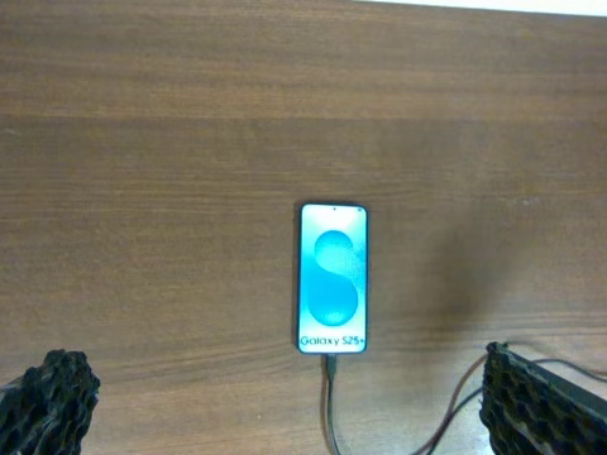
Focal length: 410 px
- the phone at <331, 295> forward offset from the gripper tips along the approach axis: 29 cm
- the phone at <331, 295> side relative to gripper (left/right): right
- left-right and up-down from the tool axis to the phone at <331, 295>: 4 cm to the right, 19 cm down
